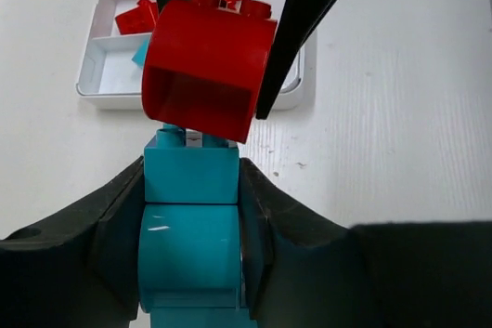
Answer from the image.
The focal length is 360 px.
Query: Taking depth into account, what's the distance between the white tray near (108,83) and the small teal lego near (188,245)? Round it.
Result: 39 centimetres
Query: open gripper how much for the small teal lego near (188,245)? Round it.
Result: 3 centimetres
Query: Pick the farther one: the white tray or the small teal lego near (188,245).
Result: the white tray
